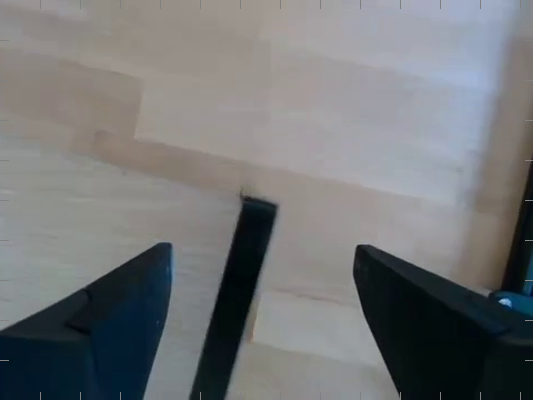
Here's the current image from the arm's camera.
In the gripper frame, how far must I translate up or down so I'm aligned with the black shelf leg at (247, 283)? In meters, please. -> down 0.111 m
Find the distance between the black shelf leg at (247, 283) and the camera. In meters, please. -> 0.290 m
